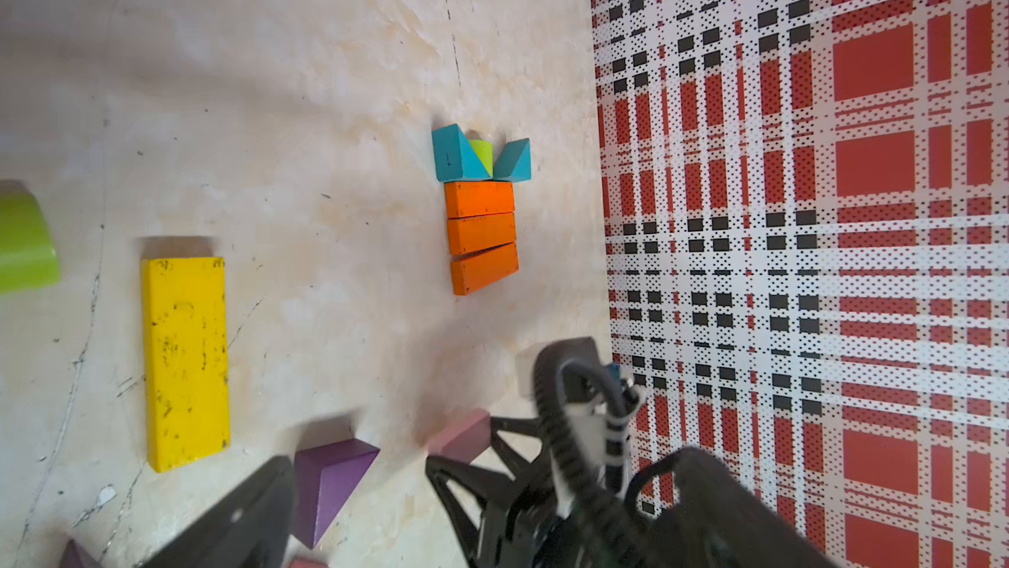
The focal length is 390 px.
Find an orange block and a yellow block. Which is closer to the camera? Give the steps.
Orange block: at (489, 266), depth ≈ 36.6 cm
Yellow block: at (182, 283), depth ≈ 17.9 cm
Compare the depths: 17.9 < 36.6
Closer to the camera: yellow block
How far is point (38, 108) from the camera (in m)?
0.155
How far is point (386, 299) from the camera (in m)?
0.288
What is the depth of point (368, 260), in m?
0.276
